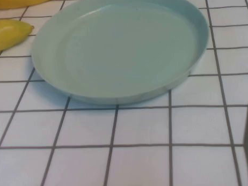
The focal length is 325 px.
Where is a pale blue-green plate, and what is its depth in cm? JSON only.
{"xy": [119, 43], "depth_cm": 37.5}
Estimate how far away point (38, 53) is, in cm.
35.4
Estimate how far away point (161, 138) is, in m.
0.273
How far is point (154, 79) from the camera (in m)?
0.324
